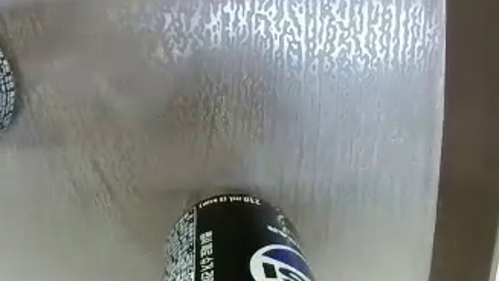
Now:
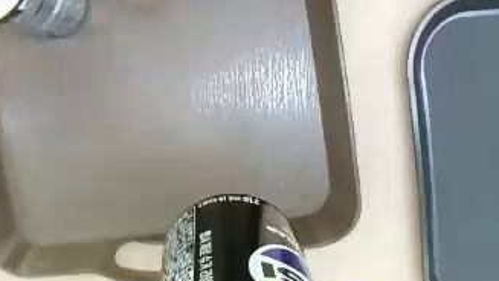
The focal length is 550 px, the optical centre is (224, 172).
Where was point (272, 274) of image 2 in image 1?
moved
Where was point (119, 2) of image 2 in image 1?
[83, 95]
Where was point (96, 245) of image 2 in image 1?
out of view
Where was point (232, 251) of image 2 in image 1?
on the gripper
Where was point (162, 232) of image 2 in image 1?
out of view
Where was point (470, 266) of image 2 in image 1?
out of view
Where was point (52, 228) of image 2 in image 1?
out of view
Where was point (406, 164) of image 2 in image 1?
out of view
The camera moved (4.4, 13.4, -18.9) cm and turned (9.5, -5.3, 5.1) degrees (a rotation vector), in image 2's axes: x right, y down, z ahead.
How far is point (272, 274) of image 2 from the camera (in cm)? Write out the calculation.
Same point in image 1: it moved, so can't triangulate
Depth by eye ~ 13.3 cm
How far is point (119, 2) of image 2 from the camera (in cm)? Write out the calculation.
Same point in image 1: (83, 95)
Lens distortion: too large to triangulate
Depth by eye ~ 38.8 cm
